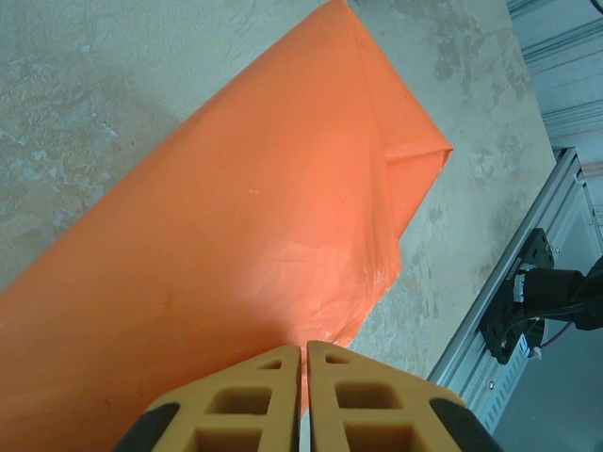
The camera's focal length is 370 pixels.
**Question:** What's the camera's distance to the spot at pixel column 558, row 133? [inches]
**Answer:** Around 24.7 inches.

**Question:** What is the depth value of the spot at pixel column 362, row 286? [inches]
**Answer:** 4.1 inches from the camera.

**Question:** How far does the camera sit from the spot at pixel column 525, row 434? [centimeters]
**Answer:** Close to 47.9 centimeters.

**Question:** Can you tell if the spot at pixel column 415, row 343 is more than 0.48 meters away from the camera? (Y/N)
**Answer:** N.

